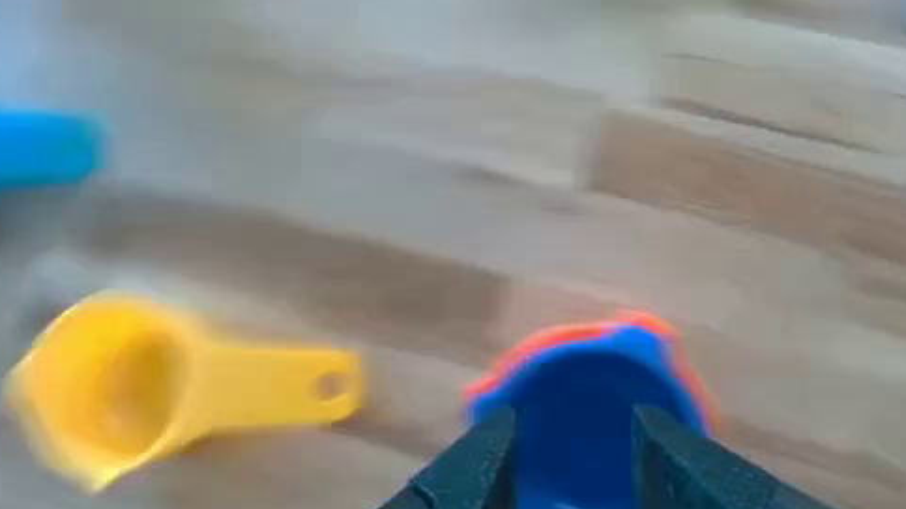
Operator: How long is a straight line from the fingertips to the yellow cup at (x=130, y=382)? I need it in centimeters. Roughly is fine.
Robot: 26 centimetres
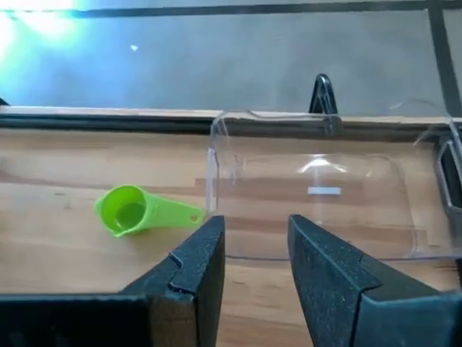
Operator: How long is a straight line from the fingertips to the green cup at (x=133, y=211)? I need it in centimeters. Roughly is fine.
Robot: 35 centimetres
